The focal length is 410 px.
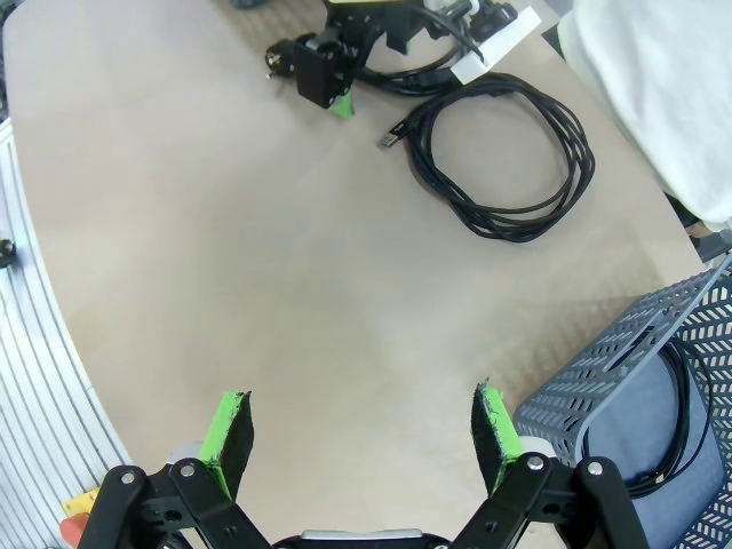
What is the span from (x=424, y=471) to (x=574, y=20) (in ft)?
1.623

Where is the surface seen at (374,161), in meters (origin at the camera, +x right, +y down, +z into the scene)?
(0.008, -0.109, 0.356)

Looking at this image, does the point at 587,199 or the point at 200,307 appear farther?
the point at 587,199

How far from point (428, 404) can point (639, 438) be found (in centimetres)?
22.4

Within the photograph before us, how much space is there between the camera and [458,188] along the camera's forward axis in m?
0.343

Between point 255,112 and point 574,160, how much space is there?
1.009 feet

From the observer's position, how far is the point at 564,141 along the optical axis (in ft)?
1.158

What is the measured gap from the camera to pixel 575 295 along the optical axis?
0.345 m

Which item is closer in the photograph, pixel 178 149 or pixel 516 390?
pixel 516 390

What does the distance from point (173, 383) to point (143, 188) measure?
0.183 m

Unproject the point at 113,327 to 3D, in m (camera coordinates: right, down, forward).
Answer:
(-0.226, 0.039, 0.321)

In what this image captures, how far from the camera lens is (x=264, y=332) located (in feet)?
1.075

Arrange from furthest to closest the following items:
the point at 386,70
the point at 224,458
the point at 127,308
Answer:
the point at 386,70
the point at 127,308
the point at 224,458

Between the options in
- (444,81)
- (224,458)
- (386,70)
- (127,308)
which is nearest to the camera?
(224,458)

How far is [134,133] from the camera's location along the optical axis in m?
0.352

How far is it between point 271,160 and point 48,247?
0.816 ft

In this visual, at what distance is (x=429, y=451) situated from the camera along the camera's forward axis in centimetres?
31.8

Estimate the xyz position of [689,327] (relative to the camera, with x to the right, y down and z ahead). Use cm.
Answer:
(31.7, 4.3, 31.6)

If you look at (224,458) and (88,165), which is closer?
(224,458)

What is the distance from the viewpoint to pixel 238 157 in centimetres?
35.2

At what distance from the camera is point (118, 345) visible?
31.9 cm

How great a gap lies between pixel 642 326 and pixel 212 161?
0.390m

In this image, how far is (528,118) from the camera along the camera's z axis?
1.225ft
